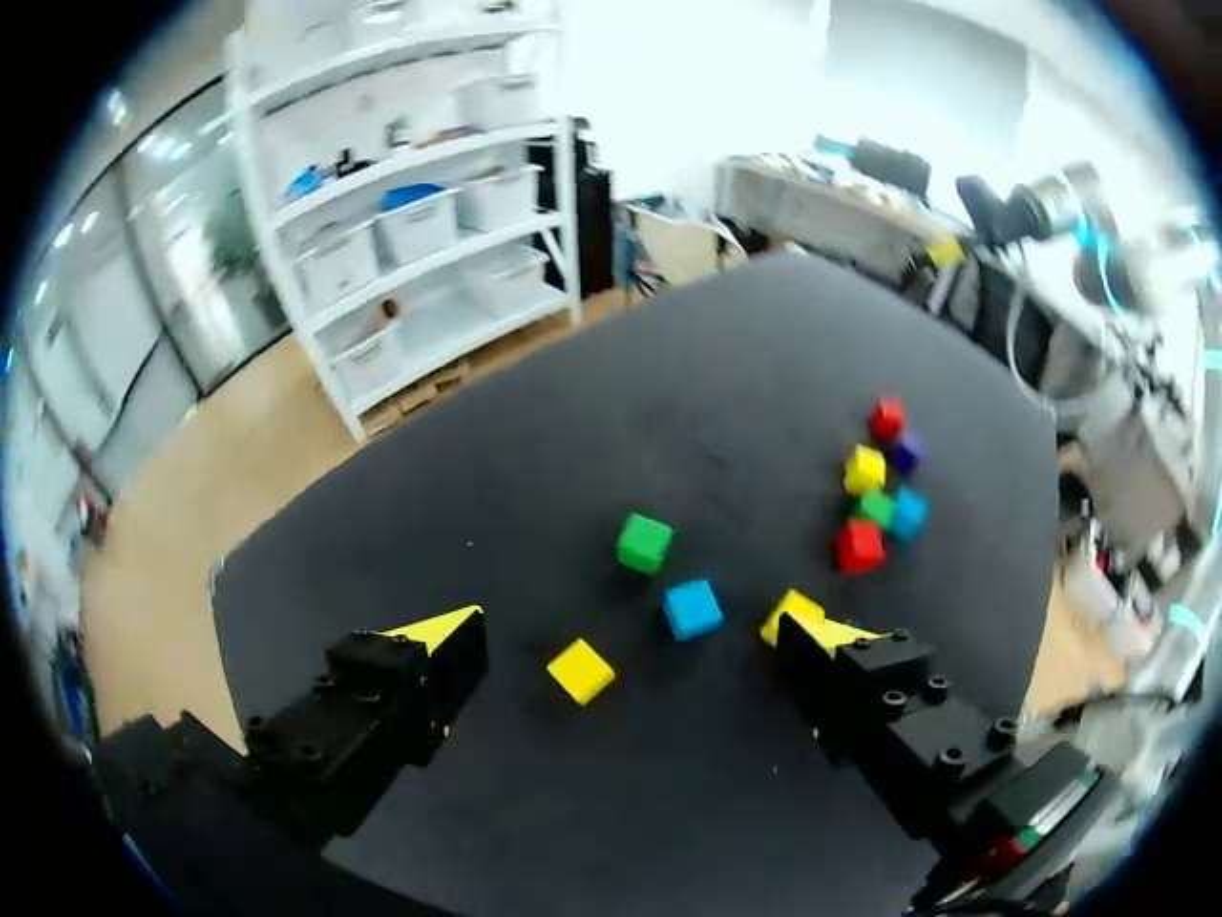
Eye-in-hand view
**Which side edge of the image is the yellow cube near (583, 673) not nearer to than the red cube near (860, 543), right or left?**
right

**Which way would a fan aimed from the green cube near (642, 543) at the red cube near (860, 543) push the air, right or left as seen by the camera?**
right

